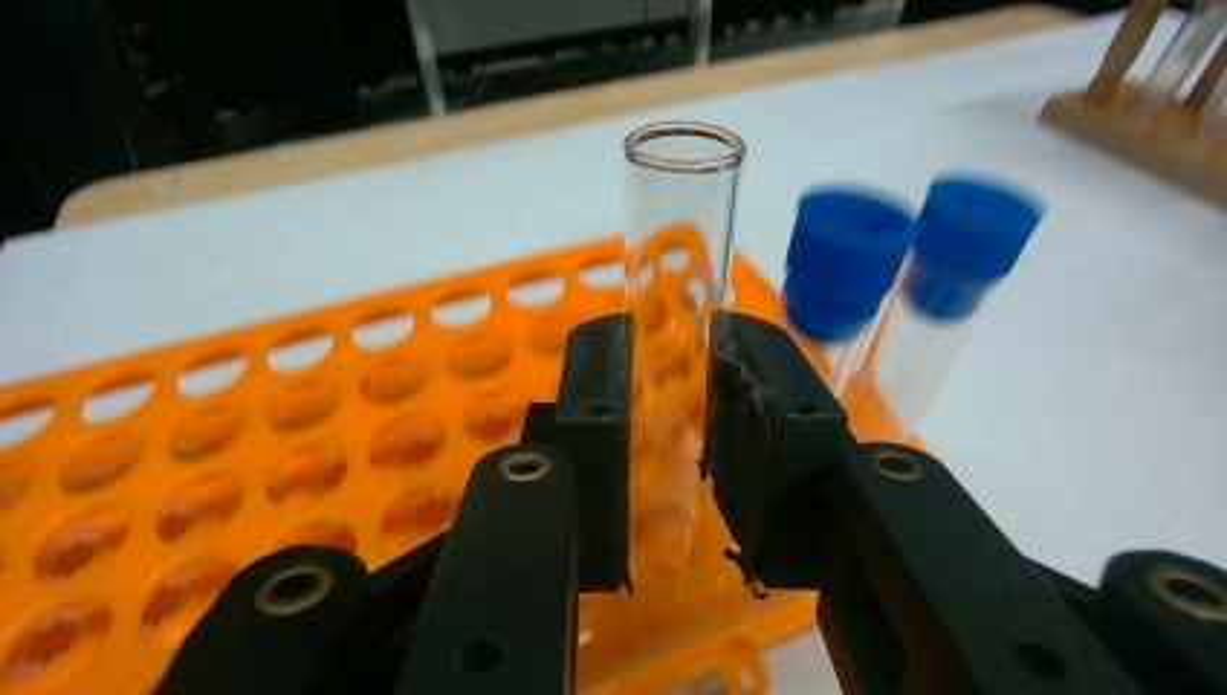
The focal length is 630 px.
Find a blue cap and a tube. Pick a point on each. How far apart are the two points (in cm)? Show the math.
Blue cap: at (855, 230), depth ≈ 8.8 cm
Tube: at (675, 331), depth ≈ 7.9 cm
Gap in the image plane ≈ 3.0 cm
Depth gap = 8.8 - 7.9 = 0.9 cm
Straight-line distance = √(gap in the image plane² + depth gap²) = √(3.0² + 0.9²) = 3.1 cm
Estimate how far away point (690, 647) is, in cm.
13.3
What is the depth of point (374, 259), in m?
0.28
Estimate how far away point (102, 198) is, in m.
0.37
